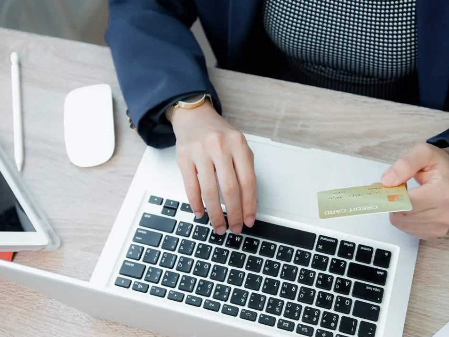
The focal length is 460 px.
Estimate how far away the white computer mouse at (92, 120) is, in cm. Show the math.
Edge pixels: (87, 85), (93, 166)
True size across the view ≈ 12.4 cm
Size in pixels = √((93 - 87)² + (166 - 85)²) = 81 px
Depth = focal length · true size / size in pixels = 460 · 12.4 / 81 = 70.4 cm
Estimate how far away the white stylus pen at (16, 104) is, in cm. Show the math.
Edge pixels: (15, 51), (19, 171)
True size across the view ≈ 18.7 cm
Size in pixels = √((19 - 15)² + (171 - 51)²) = 120 px
Depth = focal length · true size / size in pixels = 460 · 18.7 / 120 = 71.7 cm
